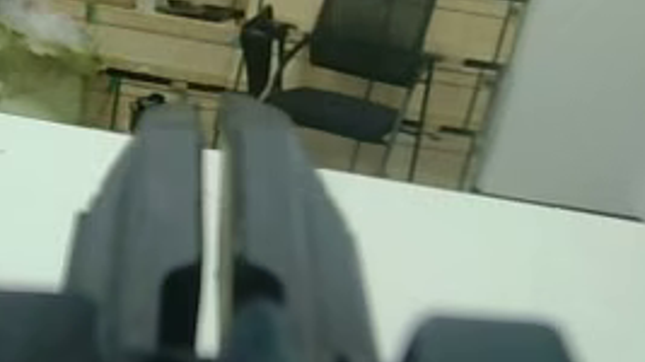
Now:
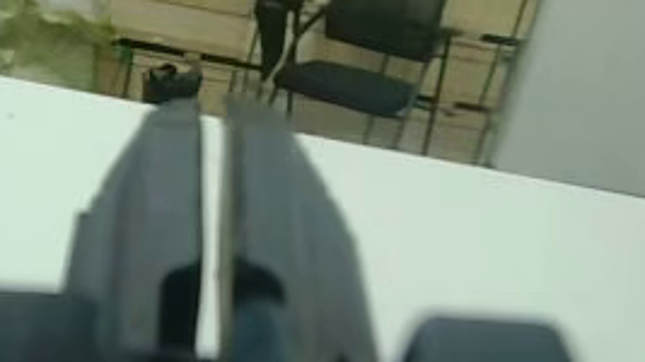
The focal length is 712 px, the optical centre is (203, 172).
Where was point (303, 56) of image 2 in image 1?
[288, 83]
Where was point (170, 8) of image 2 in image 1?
[156, 38]
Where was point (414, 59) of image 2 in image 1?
[398, 84]
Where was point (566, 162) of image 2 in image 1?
[551, 184]
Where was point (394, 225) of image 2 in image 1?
[381, 250]
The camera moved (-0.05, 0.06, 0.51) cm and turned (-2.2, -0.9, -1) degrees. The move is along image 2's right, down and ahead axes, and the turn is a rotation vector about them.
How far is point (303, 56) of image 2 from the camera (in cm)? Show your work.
In image 1: (288, 83)
Lens distortion: small
Corrected for the turn = (288, 83) rotated by (2.2, 0.9, 1) degrees = (302, 56)
Shift in x = 302 − 303 = -1 px, too small to triangulate
Depth by eye ≈ 229.3 cm
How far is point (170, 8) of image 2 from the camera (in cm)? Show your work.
In image 1: (156, 38)
Lens distortion: small
Corrected for the turn = (156, 38) rotated by (2.2, 0.9, 1) degrees = (169, 9)
Shift in x = 169 − 170 = -1 px, too small to triangulate
Depth by eye ≈ 235.6 cm
